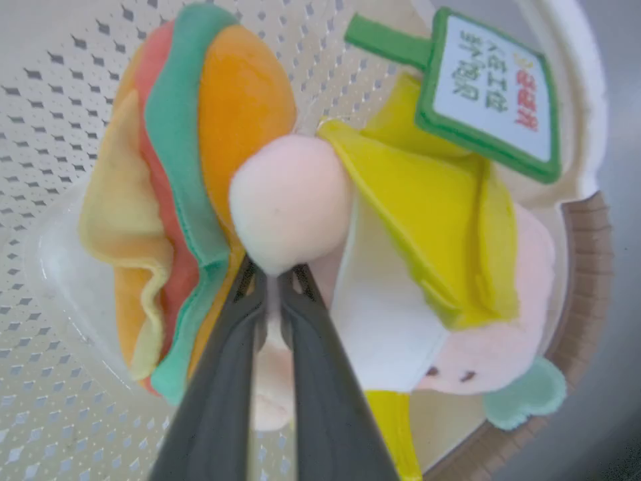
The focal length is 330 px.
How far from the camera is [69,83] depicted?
0.150 m

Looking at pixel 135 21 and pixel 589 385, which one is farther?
pixel 589 385

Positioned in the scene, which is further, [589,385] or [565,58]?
[589,385]

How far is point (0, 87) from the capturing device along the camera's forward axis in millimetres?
126

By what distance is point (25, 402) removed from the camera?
0.555ft

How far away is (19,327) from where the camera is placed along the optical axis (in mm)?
188

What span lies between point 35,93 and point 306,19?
148 mm

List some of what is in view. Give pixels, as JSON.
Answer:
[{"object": "green-white tag", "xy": [491, 93]}, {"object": "plush laundry", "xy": [233, 121]}]

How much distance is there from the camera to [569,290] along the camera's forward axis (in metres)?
0.127

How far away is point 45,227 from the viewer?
0.714ft

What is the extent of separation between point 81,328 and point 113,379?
46 mm

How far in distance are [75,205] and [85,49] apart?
0.131 m

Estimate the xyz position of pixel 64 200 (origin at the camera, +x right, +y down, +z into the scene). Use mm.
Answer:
(-191, -30, 220)

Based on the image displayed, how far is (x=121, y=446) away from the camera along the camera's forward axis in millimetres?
194

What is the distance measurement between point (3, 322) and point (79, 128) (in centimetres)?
13.1

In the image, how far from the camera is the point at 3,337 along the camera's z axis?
0.175m

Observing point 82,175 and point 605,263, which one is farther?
point 82,175

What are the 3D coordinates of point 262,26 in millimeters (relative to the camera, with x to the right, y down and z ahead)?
(-34, -125, 183)
